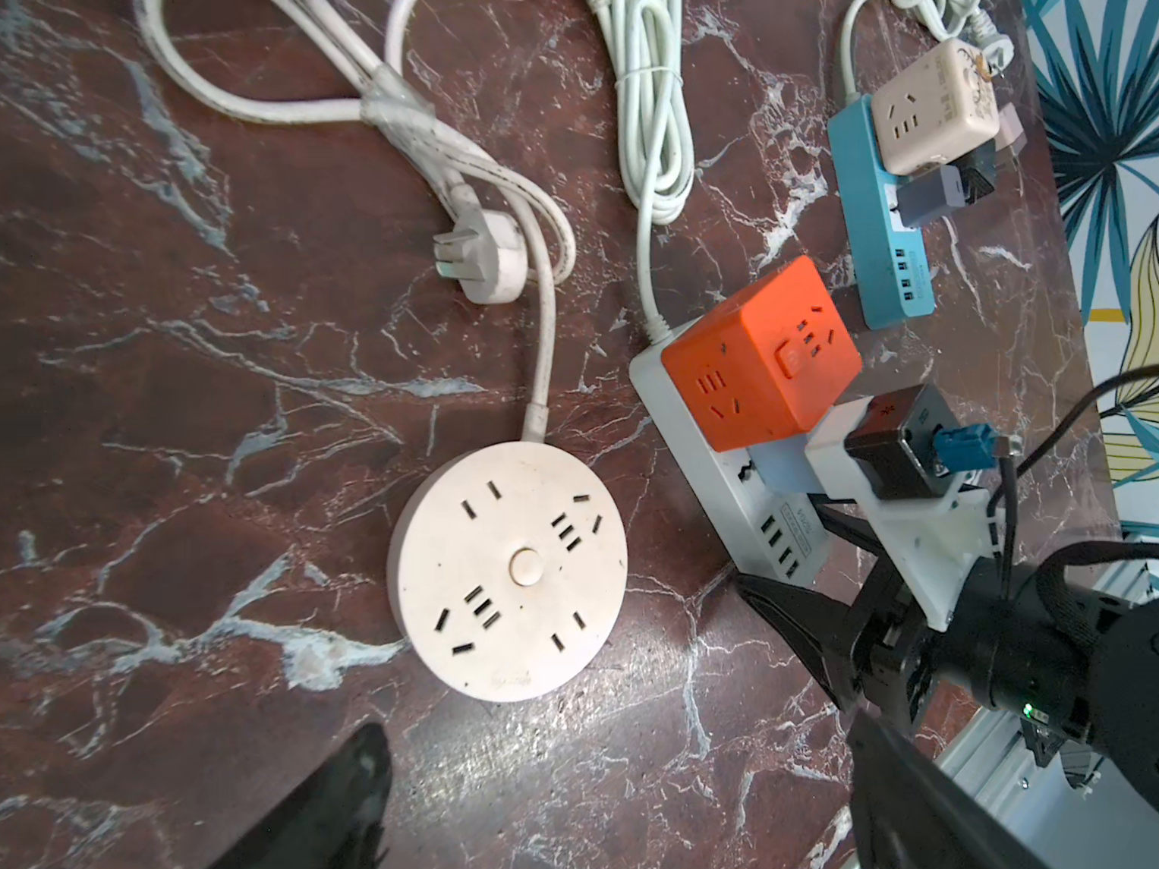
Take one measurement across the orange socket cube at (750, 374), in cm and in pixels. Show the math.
Real size ~ 8.1 cm
Opposite edges: (689, 410), (841, 322)
Apparent size = sqrt((841 - 689)**2 + (410 - 322)**2) = 176 px
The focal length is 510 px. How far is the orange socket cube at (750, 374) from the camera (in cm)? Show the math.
Distance = focal length * real size / apparent size = 510 * 8.1 / 176 = 23.5 cm
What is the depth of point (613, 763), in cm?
26.0
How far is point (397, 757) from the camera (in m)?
0.209
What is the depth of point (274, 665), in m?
0.190
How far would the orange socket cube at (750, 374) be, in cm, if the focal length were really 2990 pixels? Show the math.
Distance = focal length * real size / apparent size = 2990 * 8.1 / 176 = 137.6 cm
